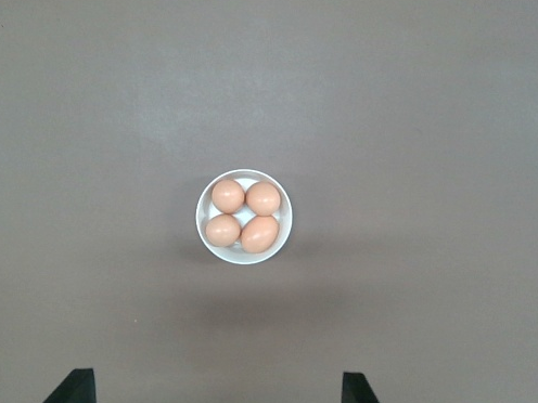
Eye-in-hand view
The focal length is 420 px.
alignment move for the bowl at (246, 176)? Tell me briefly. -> 10 mm right and 82 mm up in the tool frame.
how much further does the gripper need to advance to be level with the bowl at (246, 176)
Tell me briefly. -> Estimated 391 mm.
